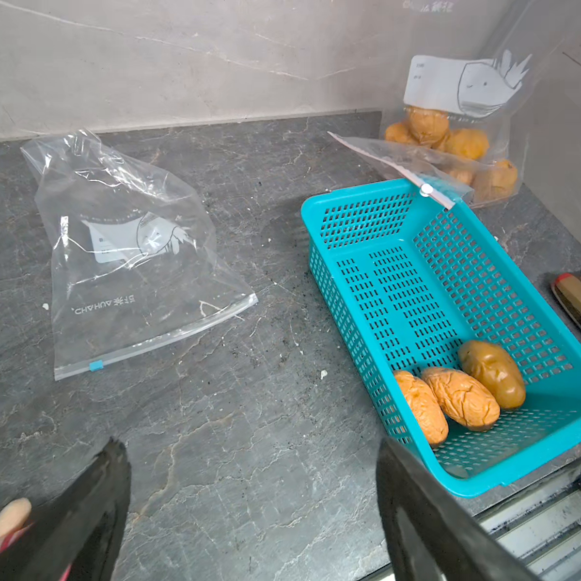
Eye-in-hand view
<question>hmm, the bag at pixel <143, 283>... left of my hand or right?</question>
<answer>left</answer>
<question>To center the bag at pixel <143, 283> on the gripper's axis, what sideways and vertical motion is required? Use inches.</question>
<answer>left: 6.2 in, down: 5.0 in</answer>
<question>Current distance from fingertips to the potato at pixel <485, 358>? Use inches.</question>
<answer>17.6 in</answer>
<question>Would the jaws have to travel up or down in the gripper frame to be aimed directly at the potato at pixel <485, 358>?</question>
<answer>down</answer>
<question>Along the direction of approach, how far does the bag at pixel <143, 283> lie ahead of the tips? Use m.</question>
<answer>0.346 m</answer>
